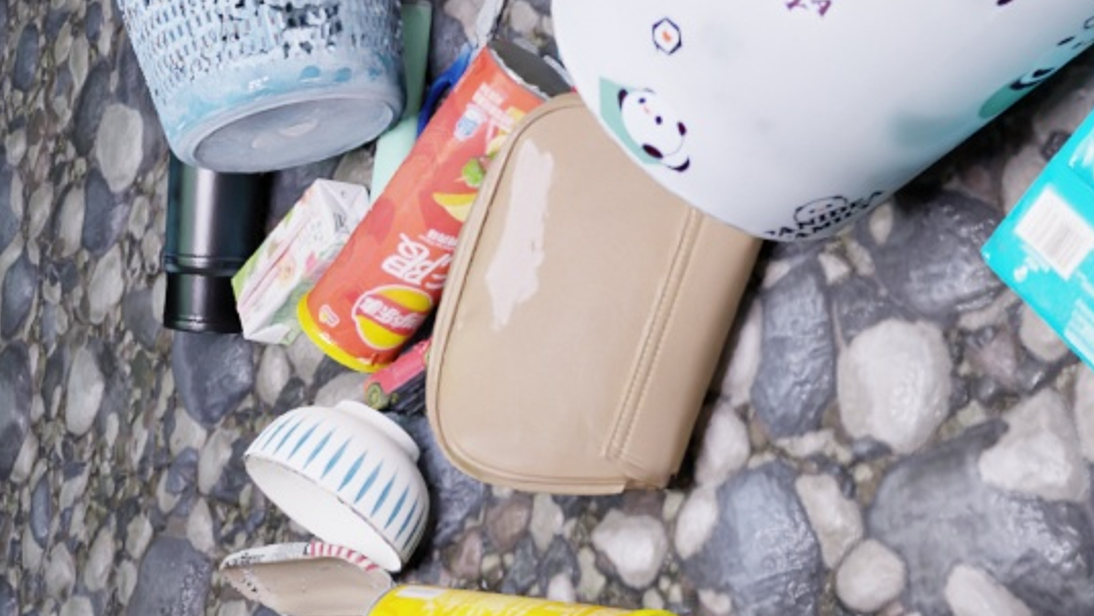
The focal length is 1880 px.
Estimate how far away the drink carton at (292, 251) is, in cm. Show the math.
Opposite edges: (335, 179), (247, 340)
Actual span across the line of sight ≈ 12.3 cm
Span in pixels = √((335 − 247)² + (340 − 179)²) = 183 px
Distance from the camera = focal length × actual span / span in pixels = 1880 × 12.3 / 183 = 126.4 cm
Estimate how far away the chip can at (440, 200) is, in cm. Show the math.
Opposite edges: (543, 58), (332, 361)
Actual span across the line of sight ≈ 22.0 cm
Span in pixels = √((543 − 332)² + (361 − 58)²) = 369 px
Distance from the camera = focal length × actual span / span in pixels = 1880 × 22.0 / 369 = 112.1 cm
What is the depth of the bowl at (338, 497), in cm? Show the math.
Opposite edges: (269, 423), (424, 538)
Actual span across the line of sight ≈ 11.6 cm
Span in pixels = √((424 − 269)² + (538 − 423)²) = 193 px
Distance from the camera = focal length × actual span / span in pixels = 1880 × 11.6 / 193 = 113.0 cm
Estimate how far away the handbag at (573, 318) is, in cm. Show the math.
Opposite edges: (594, 116), (463, 472)
Actual span across the line of sight ≈ 19.5 cm
Span in pixels = √((594 − 463)² + (472 − 116)²) = 379 px
Distance from the camera = focal length × actual span / span in pixels = 1880 × 19.5 / 379 = 96.7 cm
